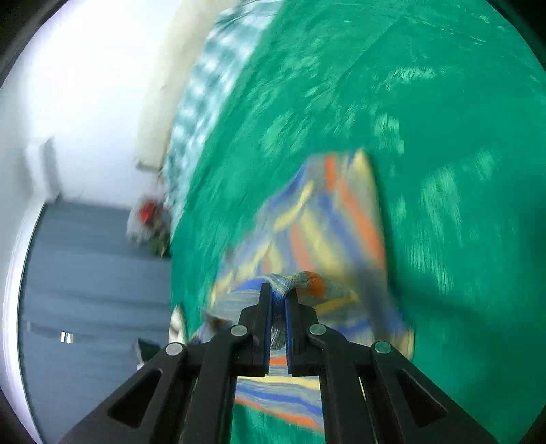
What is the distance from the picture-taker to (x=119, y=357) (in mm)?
1403

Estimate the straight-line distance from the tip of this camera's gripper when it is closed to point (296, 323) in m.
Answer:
0.047

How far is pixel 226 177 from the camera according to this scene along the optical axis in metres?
0.472

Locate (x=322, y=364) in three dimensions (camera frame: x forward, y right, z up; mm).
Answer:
(60, 16, -43)

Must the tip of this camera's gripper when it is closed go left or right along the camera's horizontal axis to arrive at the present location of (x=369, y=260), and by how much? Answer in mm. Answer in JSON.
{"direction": "right", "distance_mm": 71}

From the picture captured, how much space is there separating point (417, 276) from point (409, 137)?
0.329 ft

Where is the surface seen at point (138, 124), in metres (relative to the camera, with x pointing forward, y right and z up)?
(1.255, -1.103, 0.893)

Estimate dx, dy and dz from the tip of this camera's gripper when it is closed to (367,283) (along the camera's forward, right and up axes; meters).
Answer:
(0.020, 0.070, -0.001)

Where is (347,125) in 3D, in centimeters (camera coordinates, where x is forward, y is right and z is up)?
(17.4, 6.8, 10.5)

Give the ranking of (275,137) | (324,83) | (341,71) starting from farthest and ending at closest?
(275,137) > (324,83) > (341,71)

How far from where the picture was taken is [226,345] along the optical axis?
0.066m

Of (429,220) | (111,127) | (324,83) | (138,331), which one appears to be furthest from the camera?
(138,331)

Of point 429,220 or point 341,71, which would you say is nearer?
point 429,220

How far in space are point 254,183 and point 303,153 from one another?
0.125m

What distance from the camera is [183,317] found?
31.44 inches

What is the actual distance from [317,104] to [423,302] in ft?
0.751

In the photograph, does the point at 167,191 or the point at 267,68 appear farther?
the point at 167,191

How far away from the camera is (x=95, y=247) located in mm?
1697

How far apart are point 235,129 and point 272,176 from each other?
0.272 metres

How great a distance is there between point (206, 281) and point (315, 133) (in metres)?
0.440

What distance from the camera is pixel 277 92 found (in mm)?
302

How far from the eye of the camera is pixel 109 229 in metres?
1.890

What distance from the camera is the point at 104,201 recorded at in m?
1.934

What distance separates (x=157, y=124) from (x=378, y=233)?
5.801 ft

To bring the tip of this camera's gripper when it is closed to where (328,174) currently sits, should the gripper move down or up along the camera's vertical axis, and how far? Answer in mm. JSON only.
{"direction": "up", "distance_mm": 95}

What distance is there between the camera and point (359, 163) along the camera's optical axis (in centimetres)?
16.2
